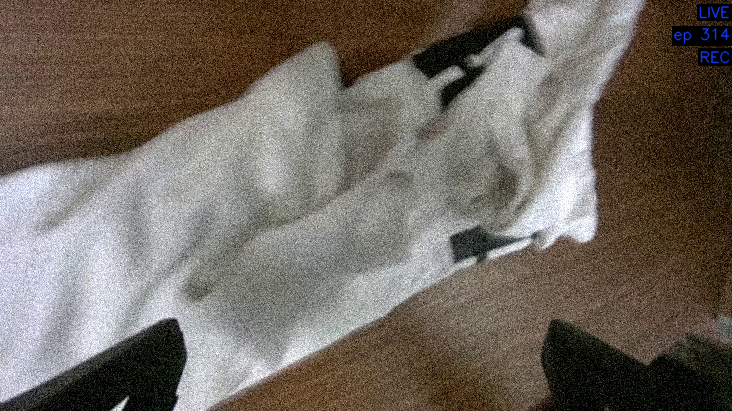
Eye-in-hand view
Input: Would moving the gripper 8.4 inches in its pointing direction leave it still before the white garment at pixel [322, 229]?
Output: nope
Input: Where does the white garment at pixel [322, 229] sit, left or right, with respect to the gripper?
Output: left
